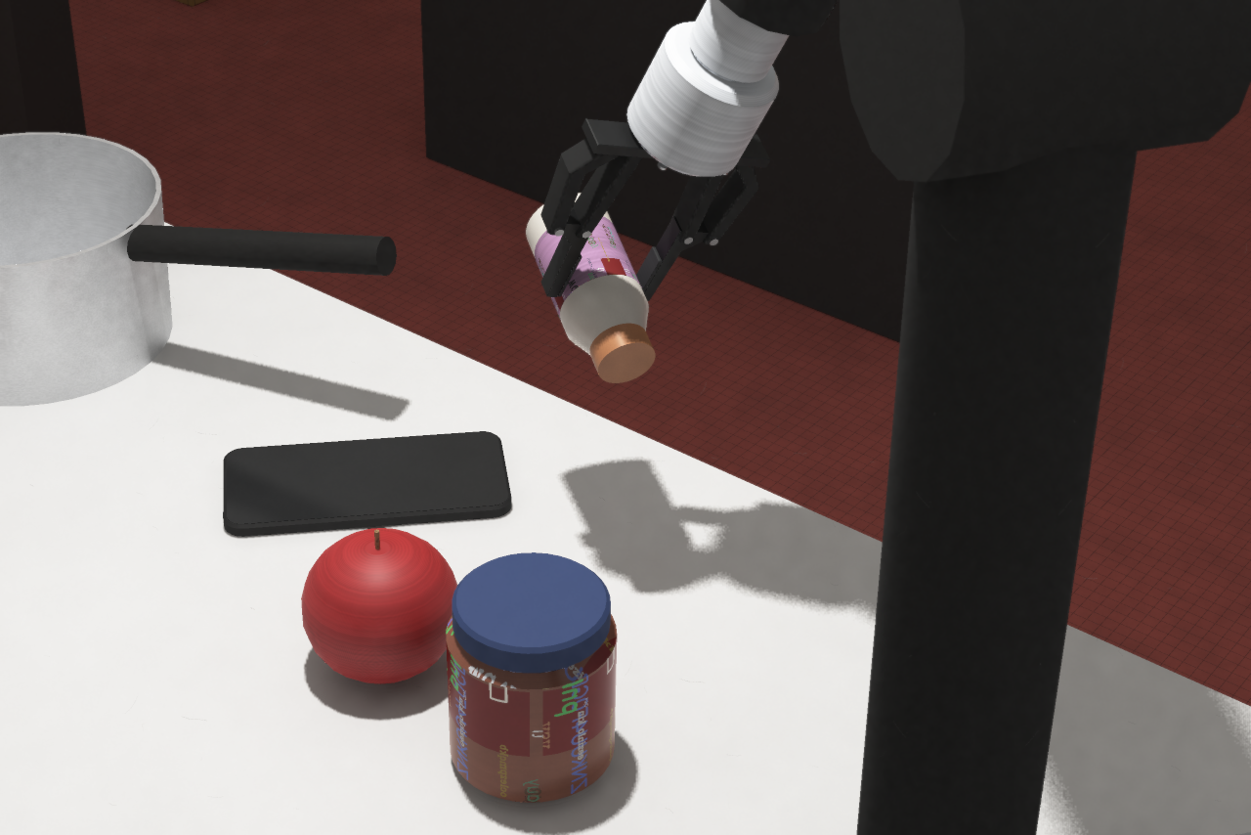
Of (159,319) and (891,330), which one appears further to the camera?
(891,330)

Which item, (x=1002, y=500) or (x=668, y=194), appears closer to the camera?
(x=1002, y=500)

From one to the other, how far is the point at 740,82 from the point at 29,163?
57.4 cm

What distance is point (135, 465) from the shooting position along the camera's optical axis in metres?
1.218

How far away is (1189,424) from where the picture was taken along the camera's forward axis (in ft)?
8.265

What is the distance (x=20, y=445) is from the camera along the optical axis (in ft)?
4.043

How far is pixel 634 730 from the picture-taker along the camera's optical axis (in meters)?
1.044

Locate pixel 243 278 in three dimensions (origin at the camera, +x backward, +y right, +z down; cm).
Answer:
(-139.3, -24.7, -9.0)

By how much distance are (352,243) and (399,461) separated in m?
0.125

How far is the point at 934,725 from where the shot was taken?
0.705 metres

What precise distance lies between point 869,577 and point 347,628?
0.290 metres

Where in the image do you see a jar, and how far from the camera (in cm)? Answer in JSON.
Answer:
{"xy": [532, 678], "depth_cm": 95.6}

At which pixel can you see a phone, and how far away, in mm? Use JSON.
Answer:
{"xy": [365, 483], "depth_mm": 1194}

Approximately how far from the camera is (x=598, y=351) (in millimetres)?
1056

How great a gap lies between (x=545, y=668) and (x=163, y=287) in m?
0.471

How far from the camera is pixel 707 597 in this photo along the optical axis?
113.0 centimetres

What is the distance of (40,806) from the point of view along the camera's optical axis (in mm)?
994

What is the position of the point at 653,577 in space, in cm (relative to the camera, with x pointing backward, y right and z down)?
(-114.3, 1.5, 8.5)

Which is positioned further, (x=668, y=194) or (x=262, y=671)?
(x=668, y=194)
